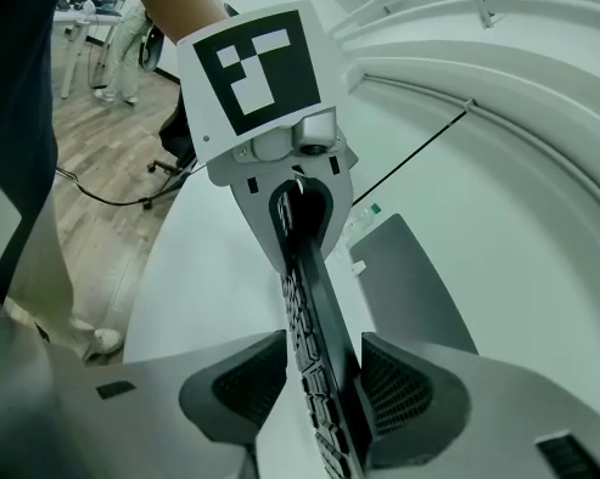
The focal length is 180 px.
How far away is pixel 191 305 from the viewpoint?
259 millimetres

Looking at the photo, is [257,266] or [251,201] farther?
[257,266]

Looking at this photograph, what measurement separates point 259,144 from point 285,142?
17mm

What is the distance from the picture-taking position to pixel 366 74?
1937 mm

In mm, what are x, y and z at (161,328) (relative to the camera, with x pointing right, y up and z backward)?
(-192, -120, -210)

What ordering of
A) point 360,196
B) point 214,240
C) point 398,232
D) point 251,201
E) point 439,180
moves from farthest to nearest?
point 360,196, point 439,180, point 398,232, point 214,240, point 251,201

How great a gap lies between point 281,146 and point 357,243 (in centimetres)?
62.7

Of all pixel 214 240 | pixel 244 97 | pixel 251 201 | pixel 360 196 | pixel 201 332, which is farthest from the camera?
pixel 360 196

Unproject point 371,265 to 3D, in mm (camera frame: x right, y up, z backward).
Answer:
(249, -92, -607)

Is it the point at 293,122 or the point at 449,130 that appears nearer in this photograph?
the point at 293,122

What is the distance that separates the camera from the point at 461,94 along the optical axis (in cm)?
75.1

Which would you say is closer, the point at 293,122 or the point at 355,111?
the point at 293,122

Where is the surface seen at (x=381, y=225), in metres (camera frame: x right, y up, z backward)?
(0.295, 0.052, -0.628)

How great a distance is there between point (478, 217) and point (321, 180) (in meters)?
0.891

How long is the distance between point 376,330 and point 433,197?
74.6 cm

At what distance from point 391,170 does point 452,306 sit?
992mm

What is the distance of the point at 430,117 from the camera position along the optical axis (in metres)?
0.974

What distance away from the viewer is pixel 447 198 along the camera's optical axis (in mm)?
747

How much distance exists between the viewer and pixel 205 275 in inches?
11.97

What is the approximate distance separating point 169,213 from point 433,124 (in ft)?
4.861

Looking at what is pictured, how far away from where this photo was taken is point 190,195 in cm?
38.1

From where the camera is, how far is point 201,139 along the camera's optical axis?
0.088 metres

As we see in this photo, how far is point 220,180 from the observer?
12.5cm
